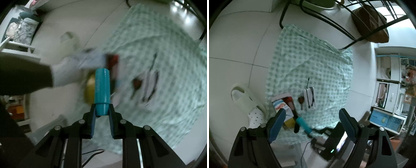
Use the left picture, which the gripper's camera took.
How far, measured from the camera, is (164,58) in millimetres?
223

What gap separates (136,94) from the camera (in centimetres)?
27.0

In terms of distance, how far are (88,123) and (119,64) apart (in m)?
0.259

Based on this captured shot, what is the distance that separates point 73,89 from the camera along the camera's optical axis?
15.00 inches

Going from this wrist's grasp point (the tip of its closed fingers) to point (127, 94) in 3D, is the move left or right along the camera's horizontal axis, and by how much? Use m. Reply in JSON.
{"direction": "right", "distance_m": 0.093}

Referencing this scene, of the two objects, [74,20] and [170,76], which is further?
[74,20]

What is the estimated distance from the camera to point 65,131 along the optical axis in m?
0.066

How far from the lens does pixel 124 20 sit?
0.281 metres

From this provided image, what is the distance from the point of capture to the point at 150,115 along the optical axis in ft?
0.808

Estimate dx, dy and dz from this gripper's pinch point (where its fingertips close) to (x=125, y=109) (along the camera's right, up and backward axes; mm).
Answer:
(86, -50, -155)

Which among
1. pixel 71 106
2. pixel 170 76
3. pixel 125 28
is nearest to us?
pixel 170 76

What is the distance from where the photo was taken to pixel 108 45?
1.028 feet

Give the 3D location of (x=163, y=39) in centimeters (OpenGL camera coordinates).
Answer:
(25.2, 19.8, -21.2)

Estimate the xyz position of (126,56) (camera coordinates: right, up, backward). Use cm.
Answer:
(9.3, 11.7, -28.1)

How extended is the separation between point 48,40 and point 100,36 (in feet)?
1.772

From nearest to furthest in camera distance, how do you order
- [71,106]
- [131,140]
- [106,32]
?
[131,140] < [106,32] < [71,106]

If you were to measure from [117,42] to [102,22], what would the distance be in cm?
16.9

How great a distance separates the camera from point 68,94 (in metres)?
0.399

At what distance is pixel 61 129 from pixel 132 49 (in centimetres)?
32.2

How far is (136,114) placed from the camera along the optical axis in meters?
0.268

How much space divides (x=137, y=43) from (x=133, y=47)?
0.093ft

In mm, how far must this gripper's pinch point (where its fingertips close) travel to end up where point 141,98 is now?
192

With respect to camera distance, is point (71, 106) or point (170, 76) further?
point (71, 106)

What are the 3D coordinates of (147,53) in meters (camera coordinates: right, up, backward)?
(0.170, 0.126, -0.250)

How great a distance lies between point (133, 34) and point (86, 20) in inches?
12.67

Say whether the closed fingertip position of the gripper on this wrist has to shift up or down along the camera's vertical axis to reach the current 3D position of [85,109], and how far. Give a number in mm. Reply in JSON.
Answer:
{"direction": "down", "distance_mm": 63}

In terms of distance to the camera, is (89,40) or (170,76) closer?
(170,76)
